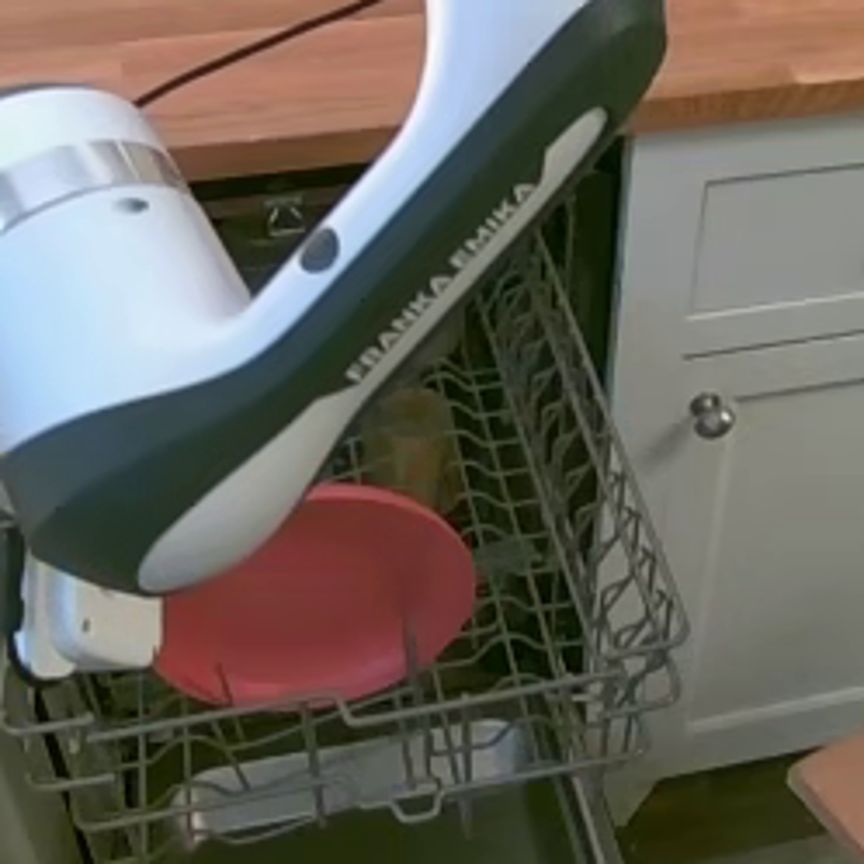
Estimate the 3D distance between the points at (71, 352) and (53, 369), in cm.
0.8
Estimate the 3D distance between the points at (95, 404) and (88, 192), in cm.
7.4
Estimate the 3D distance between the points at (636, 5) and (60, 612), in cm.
35.0
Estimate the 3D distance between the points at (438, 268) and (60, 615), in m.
0.268
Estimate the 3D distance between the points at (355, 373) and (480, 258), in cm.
5.2
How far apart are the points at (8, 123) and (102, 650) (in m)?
0.248
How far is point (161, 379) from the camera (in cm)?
40.9
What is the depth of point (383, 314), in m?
0.396
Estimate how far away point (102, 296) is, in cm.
42.2
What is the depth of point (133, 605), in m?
0.606
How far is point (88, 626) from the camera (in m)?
0.568
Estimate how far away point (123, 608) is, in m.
0.598
